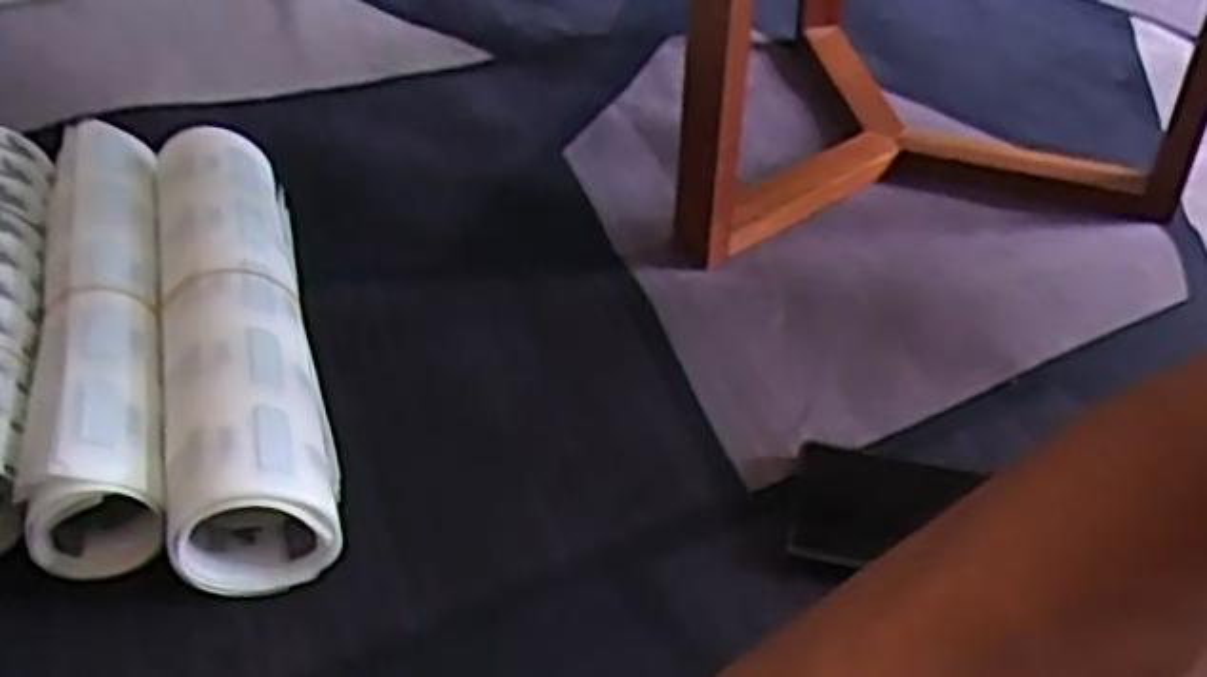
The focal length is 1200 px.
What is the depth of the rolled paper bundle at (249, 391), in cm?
67.3
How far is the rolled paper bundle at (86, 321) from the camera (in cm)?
68.8
